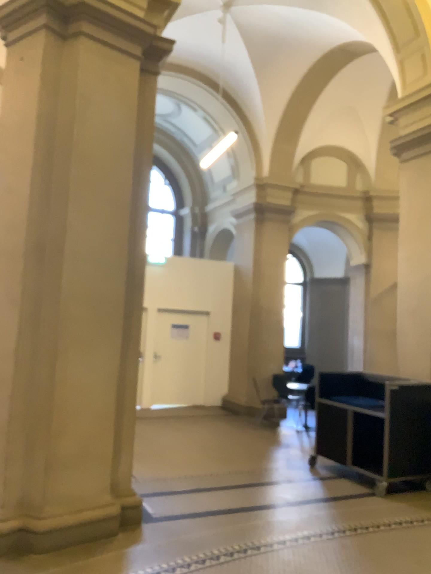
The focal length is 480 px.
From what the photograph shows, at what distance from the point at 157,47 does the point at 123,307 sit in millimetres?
2360

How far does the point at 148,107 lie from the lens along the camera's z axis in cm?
437

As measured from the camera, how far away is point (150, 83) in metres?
4.44

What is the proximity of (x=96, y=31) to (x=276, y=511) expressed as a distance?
4.40 meters

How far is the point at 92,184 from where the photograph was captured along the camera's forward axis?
391cm

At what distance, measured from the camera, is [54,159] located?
3.78 metres

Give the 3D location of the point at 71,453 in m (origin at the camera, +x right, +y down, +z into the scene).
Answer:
(-1.09, 1.32, 3.70)

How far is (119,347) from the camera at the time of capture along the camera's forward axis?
158 inches

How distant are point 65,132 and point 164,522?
3259mm

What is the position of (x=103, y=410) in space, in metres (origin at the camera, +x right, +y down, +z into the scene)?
(-0.90, 1.05, 3.92)

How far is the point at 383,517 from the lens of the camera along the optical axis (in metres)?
4.36

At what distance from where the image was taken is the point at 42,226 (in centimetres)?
377

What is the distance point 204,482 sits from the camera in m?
4.92

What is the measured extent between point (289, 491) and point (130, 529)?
1.76 metres

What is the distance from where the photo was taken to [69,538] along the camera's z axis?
356 cm

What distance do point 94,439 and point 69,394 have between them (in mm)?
432

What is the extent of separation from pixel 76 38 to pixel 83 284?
1976 mm

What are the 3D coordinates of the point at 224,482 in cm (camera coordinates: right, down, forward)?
(10, 207, 497)
